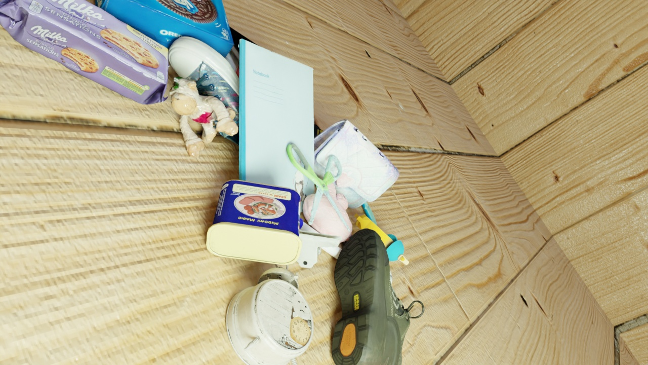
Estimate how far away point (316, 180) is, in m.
0.741
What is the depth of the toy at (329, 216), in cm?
79.2
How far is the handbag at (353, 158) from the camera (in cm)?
86.5
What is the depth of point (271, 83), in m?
0.859
